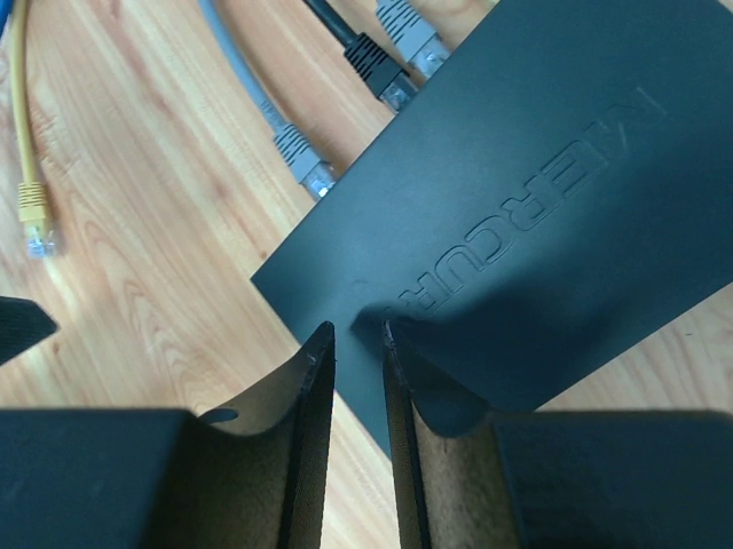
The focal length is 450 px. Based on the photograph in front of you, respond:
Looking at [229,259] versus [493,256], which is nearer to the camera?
[493,256]

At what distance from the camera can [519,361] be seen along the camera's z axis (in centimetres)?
13.6

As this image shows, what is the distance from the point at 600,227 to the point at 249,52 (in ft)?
0.51

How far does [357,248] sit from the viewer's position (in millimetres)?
153

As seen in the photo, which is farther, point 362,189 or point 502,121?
point 362,189

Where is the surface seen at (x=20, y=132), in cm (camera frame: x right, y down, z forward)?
(-19.4, -8.0, 24.9)

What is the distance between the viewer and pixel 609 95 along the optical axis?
11.7cm

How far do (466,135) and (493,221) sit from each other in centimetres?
2.7

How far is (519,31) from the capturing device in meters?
0.12

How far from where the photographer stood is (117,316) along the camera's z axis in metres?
0.24

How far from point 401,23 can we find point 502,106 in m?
0.05

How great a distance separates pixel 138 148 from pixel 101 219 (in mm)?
47

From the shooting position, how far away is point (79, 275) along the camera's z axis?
0.25 meters

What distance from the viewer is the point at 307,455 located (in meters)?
0.07

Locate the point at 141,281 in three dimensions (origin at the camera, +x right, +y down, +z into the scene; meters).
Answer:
(-0.116, 0.005, 0.233)

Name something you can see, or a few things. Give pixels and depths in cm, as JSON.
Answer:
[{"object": "yellow plug", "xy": [34, 223], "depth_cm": 24.6}]

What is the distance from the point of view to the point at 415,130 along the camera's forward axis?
14.0 cm

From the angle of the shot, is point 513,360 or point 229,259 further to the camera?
point 229,259
